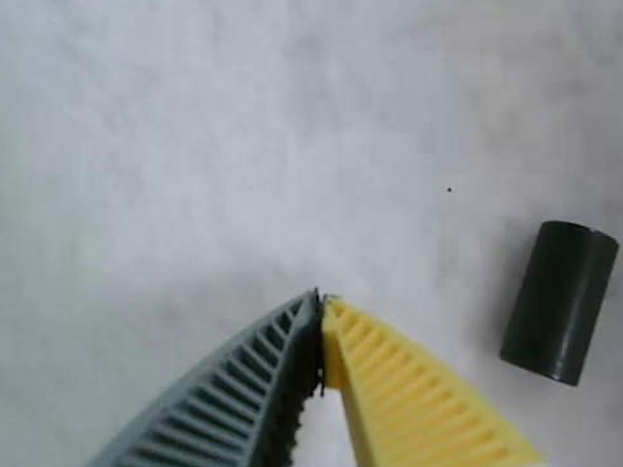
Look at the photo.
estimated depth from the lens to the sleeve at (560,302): 0.13 m
